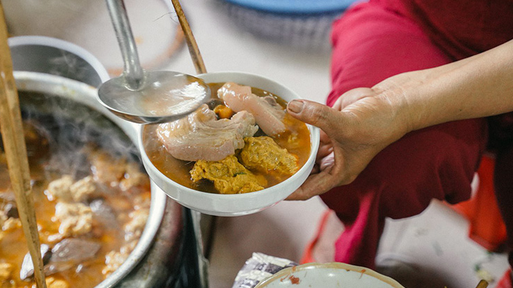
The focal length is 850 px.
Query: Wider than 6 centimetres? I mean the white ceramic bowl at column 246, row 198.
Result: yep
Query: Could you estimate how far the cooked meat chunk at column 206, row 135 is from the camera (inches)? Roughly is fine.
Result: about 32 inches
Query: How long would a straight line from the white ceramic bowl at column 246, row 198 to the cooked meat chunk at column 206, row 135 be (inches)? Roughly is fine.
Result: about 3 inches
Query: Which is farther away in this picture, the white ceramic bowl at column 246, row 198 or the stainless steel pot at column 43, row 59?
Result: the stainless steel pot
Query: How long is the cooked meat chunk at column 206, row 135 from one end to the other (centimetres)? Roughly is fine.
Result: about 9 centimetres
